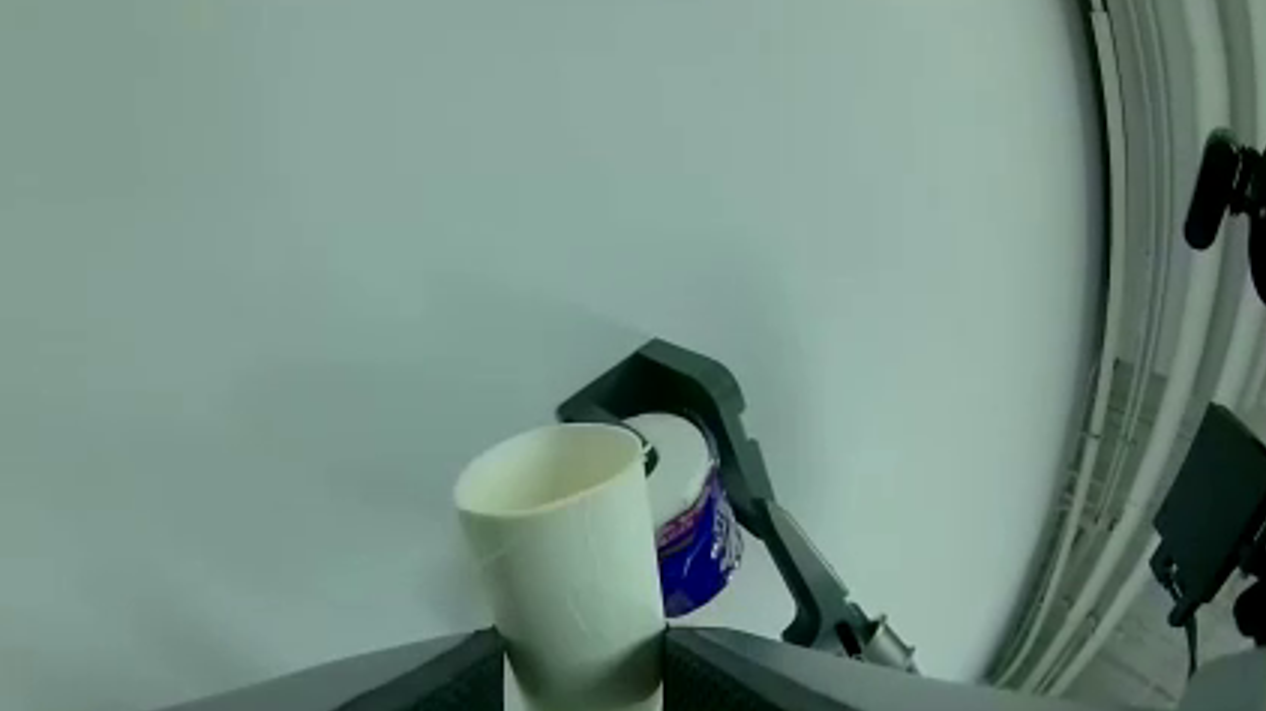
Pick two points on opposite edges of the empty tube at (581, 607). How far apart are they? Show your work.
Real span ~ 4.1 cm
Edges: (493, 619), (660, 597)
Apparent span = sqrt((660 - 493)**2 + (619 - 597)**2) = 168 px
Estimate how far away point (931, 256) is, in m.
0.463
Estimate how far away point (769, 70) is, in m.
0.309
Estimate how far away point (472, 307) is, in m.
0.291
